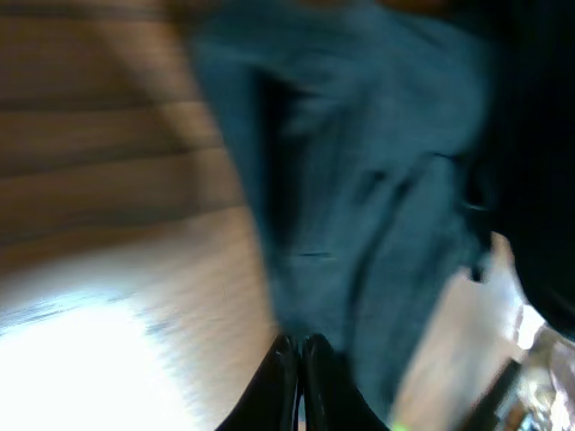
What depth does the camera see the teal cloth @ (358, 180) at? 14.7 cm.
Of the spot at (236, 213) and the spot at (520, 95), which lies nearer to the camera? The spot at (236, 213).
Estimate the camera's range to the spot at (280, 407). 6.1 cm.
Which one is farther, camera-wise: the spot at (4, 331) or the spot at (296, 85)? The spot at (296, 85).
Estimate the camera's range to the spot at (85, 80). 8.0 cm.
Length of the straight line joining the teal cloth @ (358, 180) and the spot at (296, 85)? 4.8 cm.
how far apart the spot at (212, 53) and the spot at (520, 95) 15.1 cm.
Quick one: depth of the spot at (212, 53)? 9.6 cm.
